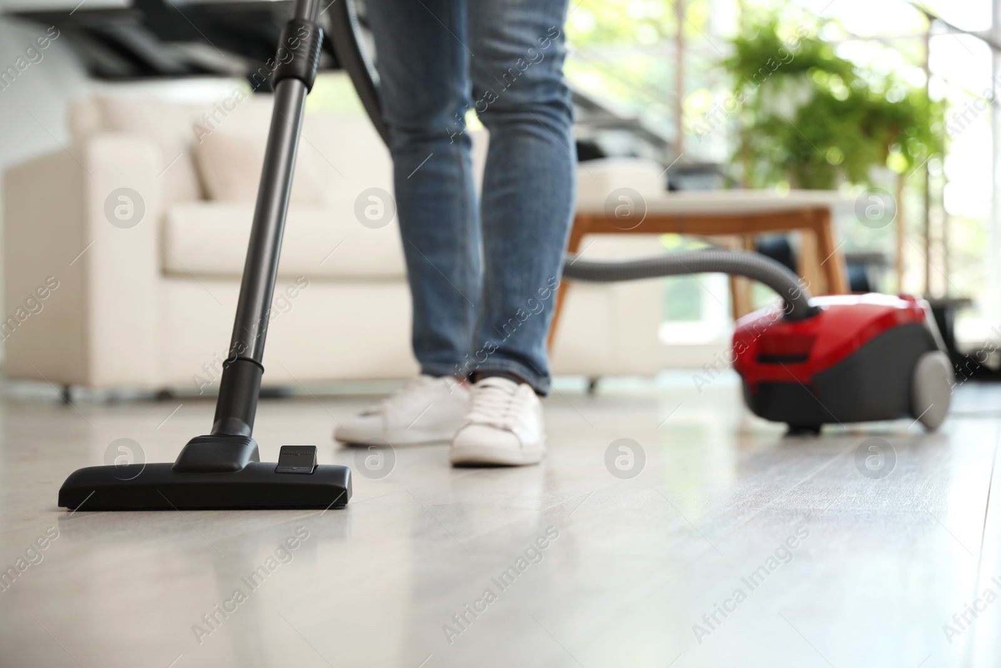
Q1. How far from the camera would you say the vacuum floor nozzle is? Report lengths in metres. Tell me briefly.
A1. Seen from the camera, the vacuum floor nozzle lies at a depth of 1.50 meters.

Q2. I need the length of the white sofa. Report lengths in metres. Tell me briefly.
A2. The real-world length of the white sofa comes to approximately 1.48 meters.

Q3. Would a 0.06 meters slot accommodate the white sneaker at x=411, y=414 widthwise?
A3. Nope.

